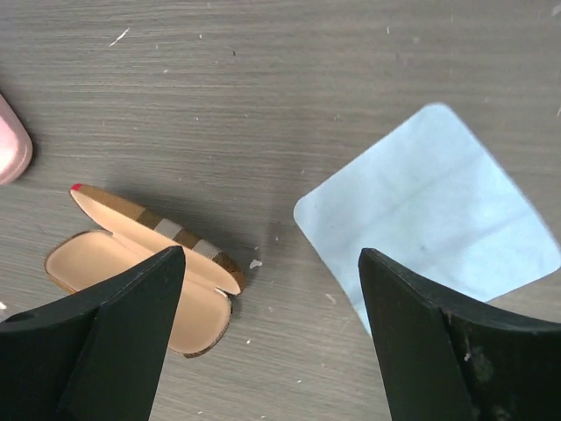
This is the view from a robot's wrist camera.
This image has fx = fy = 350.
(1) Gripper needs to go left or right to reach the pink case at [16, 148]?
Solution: Left.
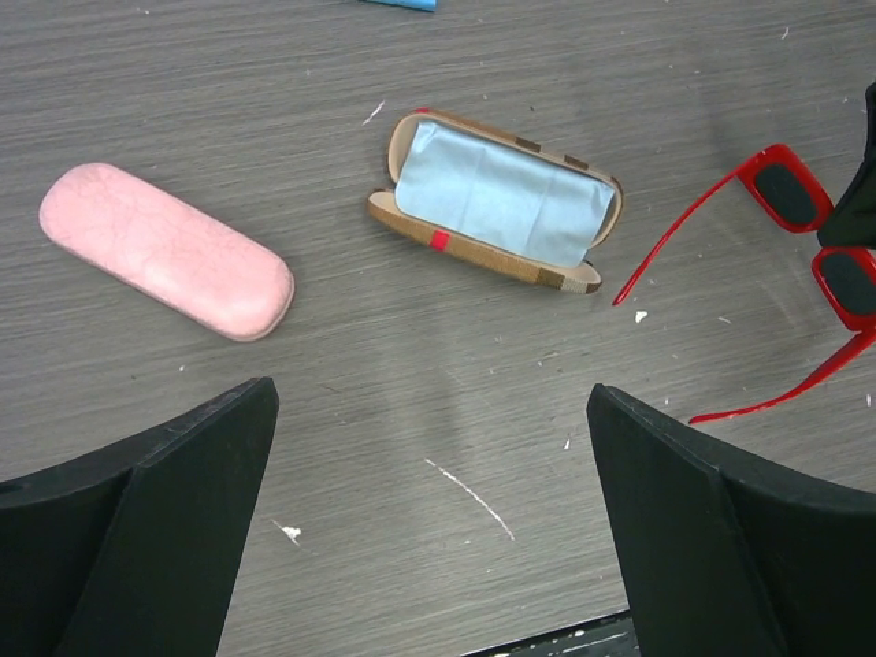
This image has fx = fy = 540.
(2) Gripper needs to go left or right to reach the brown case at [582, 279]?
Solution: Right.
